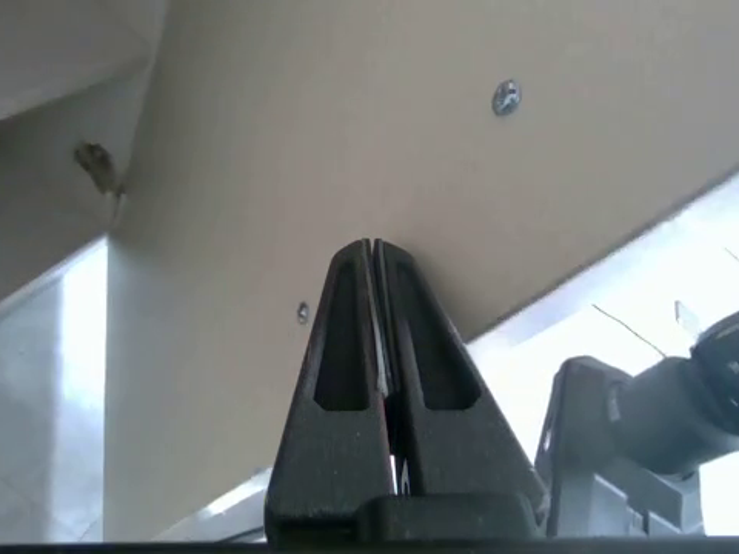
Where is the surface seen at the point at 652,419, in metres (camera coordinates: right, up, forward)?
(0.216, -0.109, 0.394)

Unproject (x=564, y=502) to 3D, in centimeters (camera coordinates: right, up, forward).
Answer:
(13.9, -16.2, 36.5)

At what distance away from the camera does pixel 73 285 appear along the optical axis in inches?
26.56

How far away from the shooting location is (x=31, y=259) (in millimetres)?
545

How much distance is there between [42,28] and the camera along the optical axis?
1.234 ft

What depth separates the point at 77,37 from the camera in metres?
0.39

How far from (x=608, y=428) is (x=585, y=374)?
47mm

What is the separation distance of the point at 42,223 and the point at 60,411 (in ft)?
0.77

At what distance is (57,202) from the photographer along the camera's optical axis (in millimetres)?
589

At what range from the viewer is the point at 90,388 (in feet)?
2.05

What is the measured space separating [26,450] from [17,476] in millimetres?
30

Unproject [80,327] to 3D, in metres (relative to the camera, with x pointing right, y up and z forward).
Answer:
(-0.394, -0.068, 0.654)

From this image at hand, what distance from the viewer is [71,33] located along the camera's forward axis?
0.39 m

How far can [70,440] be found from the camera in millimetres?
586

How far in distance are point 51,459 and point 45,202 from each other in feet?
1.02

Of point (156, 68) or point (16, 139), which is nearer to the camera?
point (156, 68)

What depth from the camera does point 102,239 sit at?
1.976 ft

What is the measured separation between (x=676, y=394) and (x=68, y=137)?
622 mm

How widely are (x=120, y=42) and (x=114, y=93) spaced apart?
0.06 metres
